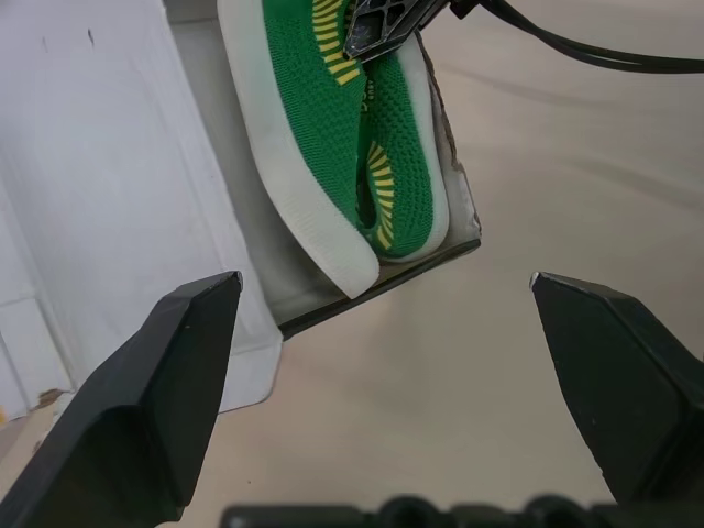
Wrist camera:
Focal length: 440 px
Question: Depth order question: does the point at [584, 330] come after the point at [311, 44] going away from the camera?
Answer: no

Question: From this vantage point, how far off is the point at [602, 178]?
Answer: 287 mm

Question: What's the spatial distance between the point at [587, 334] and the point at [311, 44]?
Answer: 139 mm

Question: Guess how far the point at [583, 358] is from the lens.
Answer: 83 mm

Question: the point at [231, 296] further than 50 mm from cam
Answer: yes

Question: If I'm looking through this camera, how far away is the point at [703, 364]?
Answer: 64 mm

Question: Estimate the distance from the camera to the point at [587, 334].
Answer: 81 mm

